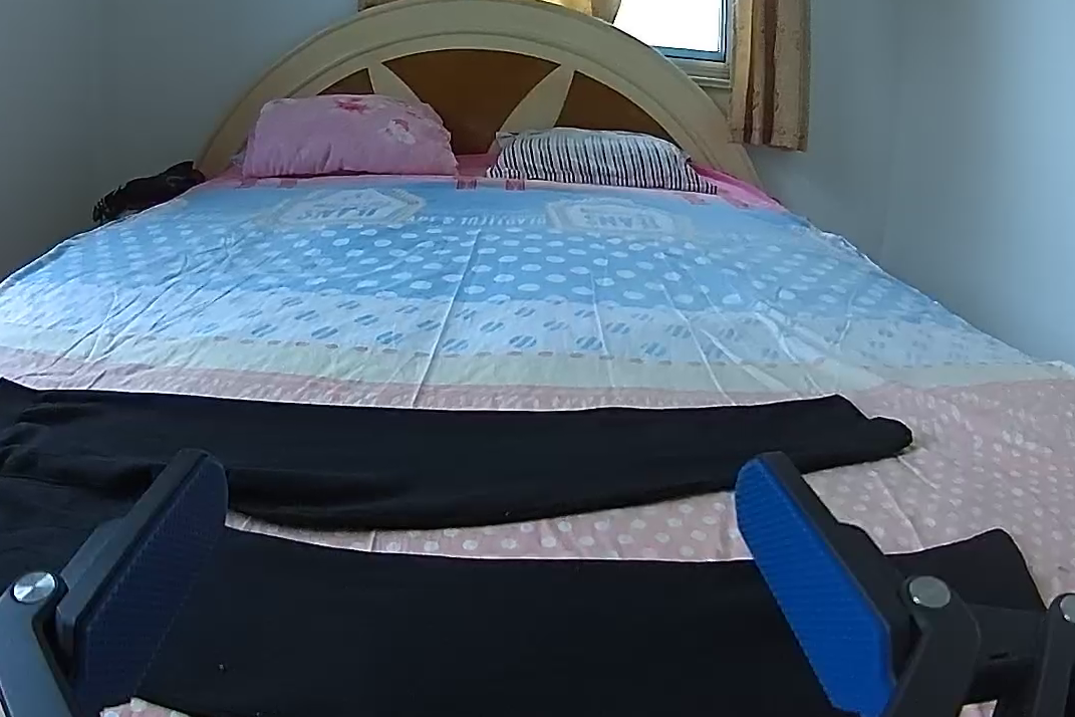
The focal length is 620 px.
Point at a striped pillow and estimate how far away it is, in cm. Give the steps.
Position in the image: (535, 155)
Edge pixels: (498, 150), (691, 164)
Apparent size = sqrt((691 - 498)^2 + (164 - 150)^2) = 194 px
Real size ≈ 54.0 cm
Depth = focal length * real size / apparent size = 620 * 54.0 / 194 = 172.6 cm
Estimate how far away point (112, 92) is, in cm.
198.9
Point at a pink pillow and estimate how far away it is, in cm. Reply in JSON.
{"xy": [329, 132], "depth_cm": 158.0}
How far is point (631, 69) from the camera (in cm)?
187.9
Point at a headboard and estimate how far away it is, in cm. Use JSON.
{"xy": [497, 64], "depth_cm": 189.7}
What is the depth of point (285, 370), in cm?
60.1
